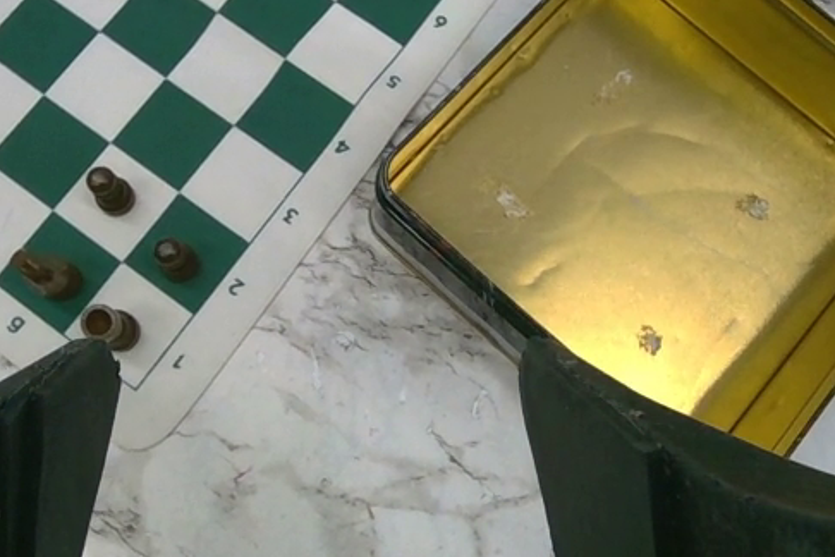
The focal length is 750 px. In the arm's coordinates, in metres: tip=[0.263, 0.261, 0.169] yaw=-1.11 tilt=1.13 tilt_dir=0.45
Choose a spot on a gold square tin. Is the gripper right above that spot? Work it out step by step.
Gold square tin: pixel (682, 193)
Going straight down, the gripper lands at: (317, 409)
Error right in the picture ≈ 0.155 m
Error up in the picture ≈ 0.089 m
Picture right, in the arm's axes = (cos(yaw), sin(yaw)) = (cos(-1.11), sin(-1.11)) = (0.445, -0.896)
Picture up, in the arm's axes = (-sin(yaw), cos(yaw)) = (0.896, 0.445)
Move = error right × picture right + error up × picture up = 0.155 × (0.445, -0.896) + 0.089 × (0.896, 0.445) = (0.149, -0.099) m
Target = tip + move = (0.263, 0.261) + (0.149, -0.099) = (0.412, 0.162) m
Length of the move = √(0.149² + (-0.099)²) = 0.179 m
Lined up (within 0.02 m)? 0.179 ≥ 0.02, so no
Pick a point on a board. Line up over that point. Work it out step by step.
Board: pixel (146, 9)
Going straight down, the gripper lands at: (317, 409)
Error right in the picture ≈ -0.076 m
Error up in the picture ≈ 0.173 m
Picture right, in the arm's axes = (cos(yaw), sin(yaw)) = (cos(-1.11), sin(-1.11)) = (0.445, -0.896)
Picture up, in the arm's axes = (-sin(yaw), cos(yaw)) = (0.896, 0.445)
Move = error right × picture right + error up × picture up = -0.076 × (0.445, -0.896) + 0.173 × (0.896, 0.445) = (0.121, 0.145) m
Target = tip + move = (0.263, 0.261) + (0.121, 0.145) = (0.384, 0.406) m
Length of the move = √(0.121² + 0.145²) = 0.189 m
Lined up to begin with (within 0.02 m)? 0.189 ≥ 0.02, so no
